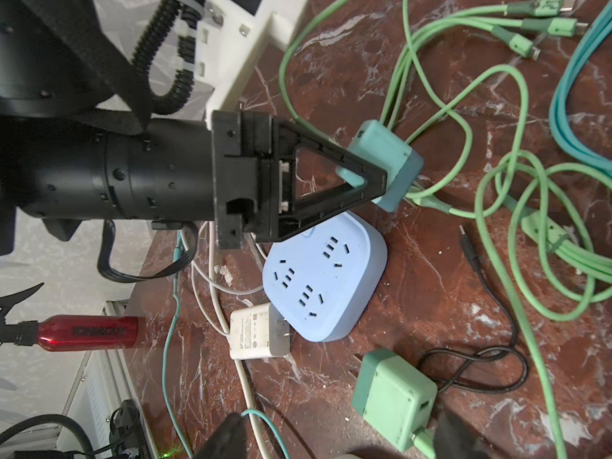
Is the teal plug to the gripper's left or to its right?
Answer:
right
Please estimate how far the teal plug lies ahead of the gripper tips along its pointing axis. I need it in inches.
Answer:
5.6
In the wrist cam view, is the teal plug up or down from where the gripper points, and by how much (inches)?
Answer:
up 1.7
